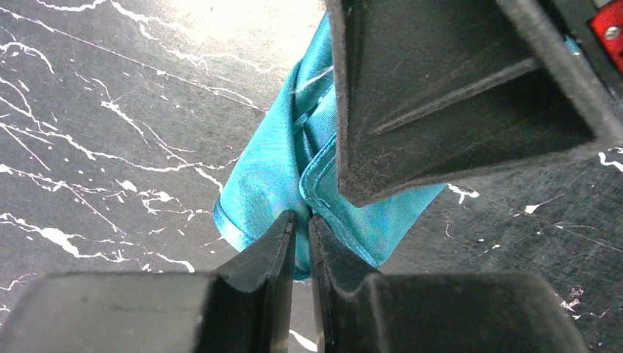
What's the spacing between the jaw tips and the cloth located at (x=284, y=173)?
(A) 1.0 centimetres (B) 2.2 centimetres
B
